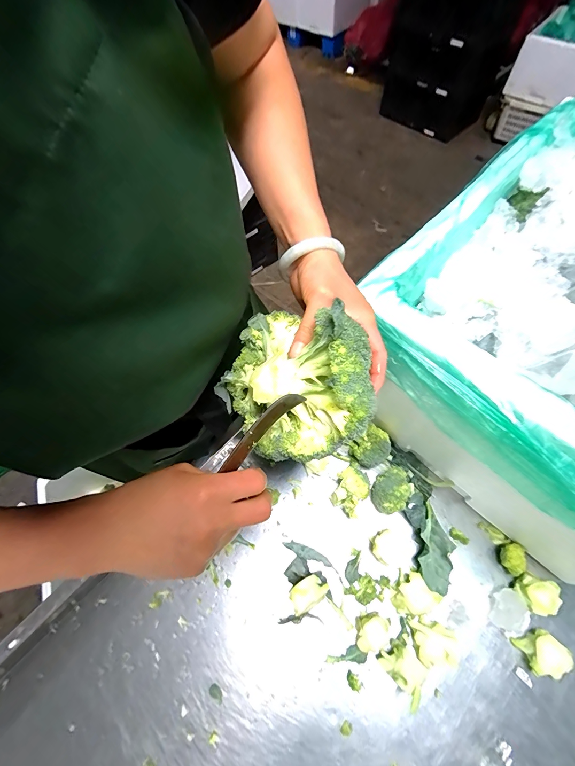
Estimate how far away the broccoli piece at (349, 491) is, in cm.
47.5
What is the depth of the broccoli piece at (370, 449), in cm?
49.2
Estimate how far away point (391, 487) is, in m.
0.442
